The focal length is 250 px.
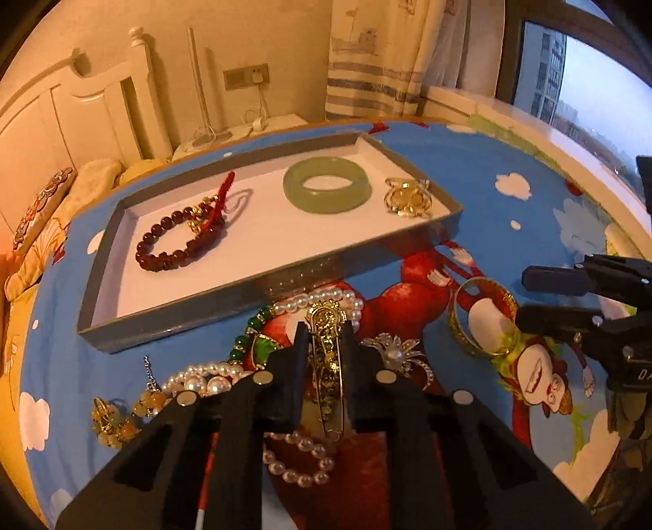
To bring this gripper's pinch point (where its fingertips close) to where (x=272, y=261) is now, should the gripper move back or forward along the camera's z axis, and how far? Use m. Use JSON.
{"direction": "forward", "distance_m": 0.045}

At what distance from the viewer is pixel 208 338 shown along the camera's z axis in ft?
0.455

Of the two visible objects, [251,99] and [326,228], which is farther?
[251,99]

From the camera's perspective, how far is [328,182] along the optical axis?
0.793 ft

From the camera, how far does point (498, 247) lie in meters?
0.185

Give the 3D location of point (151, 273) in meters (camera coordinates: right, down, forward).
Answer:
(-0.140, 0.004, 0.169)

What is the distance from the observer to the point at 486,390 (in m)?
0.112

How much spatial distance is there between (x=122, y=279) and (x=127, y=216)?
8.8cm

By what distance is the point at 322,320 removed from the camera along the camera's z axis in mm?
136

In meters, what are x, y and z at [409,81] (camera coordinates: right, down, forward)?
(0.204, -0.452, 0.460)

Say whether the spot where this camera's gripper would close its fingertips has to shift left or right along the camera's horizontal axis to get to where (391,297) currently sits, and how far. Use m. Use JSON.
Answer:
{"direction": "right", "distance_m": 0.043}

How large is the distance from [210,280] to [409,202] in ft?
0.552

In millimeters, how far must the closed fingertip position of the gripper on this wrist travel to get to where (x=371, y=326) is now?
31

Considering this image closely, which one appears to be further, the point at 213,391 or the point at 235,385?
the point at 213,391

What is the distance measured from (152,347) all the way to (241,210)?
138 millimetres

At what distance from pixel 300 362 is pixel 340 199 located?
0.482 feet

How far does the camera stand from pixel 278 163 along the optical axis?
0.842ft

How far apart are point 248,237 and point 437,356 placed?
16.0cm

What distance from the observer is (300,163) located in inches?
9.09

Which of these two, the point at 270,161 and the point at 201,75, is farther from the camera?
the point at 201,75

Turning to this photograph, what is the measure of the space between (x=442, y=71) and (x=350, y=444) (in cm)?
81.3

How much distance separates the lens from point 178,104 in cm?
68.4

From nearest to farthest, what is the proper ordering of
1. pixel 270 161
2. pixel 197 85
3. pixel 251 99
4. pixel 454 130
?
1. pixel 270 161
2. pixel 454 130
3. pixel 197 85
4. pixel 251 99

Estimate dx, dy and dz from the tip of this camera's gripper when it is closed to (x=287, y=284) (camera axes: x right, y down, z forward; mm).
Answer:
(-21, -25, 14)

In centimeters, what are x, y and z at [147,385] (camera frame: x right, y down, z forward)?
(-11.0, 7.3, 11.4)

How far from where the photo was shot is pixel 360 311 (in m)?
0.145

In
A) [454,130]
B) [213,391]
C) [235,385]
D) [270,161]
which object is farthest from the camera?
[454,130]
